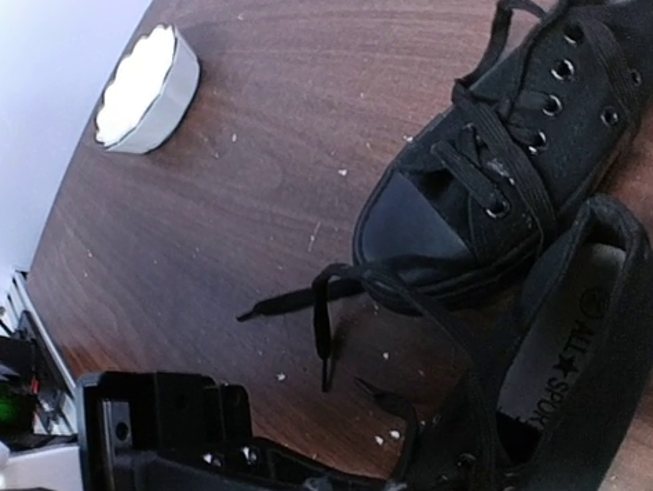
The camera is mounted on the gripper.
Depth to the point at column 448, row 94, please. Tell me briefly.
The camera sees the point at column 448, row 94 at a depth of 0.261 m.
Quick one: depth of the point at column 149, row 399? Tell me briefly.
The point at column 149, row 399 has a depth from the camera of 0.145 m.
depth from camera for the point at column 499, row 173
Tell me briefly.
The estimated depth of the point at column 499, row 173 from the camera is 0.180 m.
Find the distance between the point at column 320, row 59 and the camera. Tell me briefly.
The z-distance from the camera to the point at column 320, row 59 is 0.336 m.
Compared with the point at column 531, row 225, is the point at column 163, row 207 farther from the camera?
Yes.
